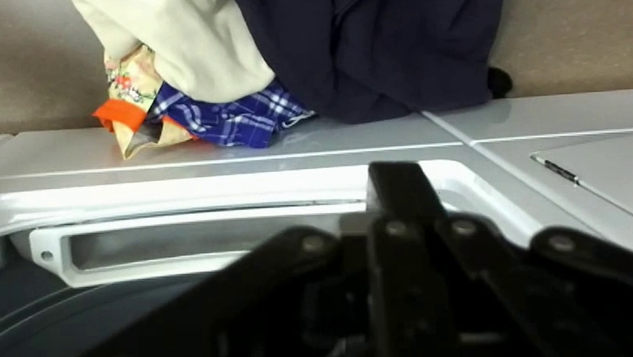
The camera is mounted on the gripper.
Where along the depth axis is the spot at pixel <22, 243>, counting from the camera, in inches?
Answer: Roughly 26 in.
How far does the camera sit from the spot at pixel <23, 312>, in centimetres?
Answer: Its depth is about 72 cm.
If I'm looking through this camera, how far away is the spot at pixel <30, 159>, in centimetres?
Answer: It's 82 cm away.
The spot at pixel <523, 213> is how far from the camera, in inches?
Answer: Close to 23 in.
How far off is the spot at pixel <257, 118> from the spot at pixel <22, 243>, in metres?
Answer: That's roughly 0.34 m.
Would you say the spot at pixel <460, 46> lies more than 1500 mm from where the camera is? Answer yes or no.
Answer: no
